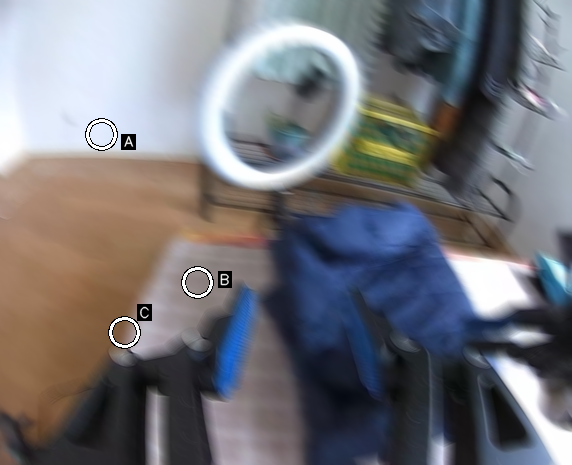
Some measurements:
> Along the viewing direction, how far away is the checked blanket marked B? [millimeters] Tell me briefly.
Depth: 360 millimeters.
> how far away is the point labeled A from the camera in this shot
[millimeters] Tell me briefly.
1229 millimeters from the camera.
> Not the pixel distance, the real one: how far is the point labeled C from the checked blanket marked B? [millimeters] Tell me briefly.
Best guess: 418 millimeters.
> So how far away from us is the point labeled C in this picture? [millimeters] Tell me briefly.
Looks like 551 millimeters.
